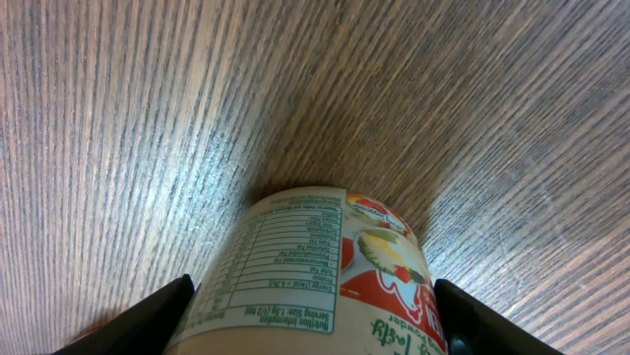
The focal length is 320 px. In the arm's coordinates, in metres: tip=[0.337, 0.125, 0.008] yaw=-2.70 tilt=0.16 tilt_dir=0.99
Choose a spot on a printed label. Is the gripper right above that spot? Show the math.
Printed label: at (315, 261)
Where the gripper would land: (319, 247)
Gap right in the picture ~ 0.003 m
Gap up in the picture ~ 0.027 m (measured in the arm's xy plane; from this camera angle, the point appears below the landing spot)
Picture right, in the arm's axes = (cos(yaw), sin(yaw)) = (cos(-2.70), sin(-2.70)) = (-0.904, -0.427)
Picture up, in the arm's axes = (-sin(yaw), cos(yaw)) = (0.427, -0.904)
Move = gap right * picture right + gap up * picture up = 0.003 * (-0.904, -0.427) + 0.027 * (0.427, -0.904) = (0.009, -0.026) m
Goal = tip + move = (0.337, 0.125) + (0.009, -0.026) = (0.346, 0.099) m
Distance to move = sqrt(0.009**2 + (-0.026)**2) = 0.028 m
Lined up (within 0.02 m)? 0.028 >= 0.02, so no
